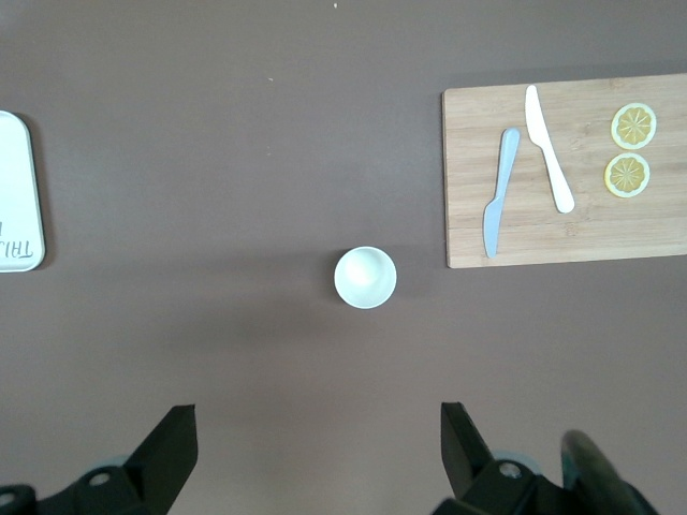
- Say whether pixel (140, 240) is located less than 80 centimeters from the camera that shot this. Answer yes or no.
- Yes.
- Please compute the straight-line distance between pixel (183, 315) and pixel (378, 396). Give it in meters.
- Around 0.309 meters, point to point.
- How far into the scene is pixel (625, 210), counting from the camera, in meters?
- About 0.563 meters.
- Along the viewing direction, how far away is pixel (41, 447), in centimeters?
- Roughly 63.1 centimeters.
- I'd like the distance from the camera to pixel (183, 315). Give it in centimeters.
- It's about 60.1 centimeters away.
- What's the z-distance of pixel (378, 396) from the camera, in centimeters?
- 61.4 centimeters, roughly.
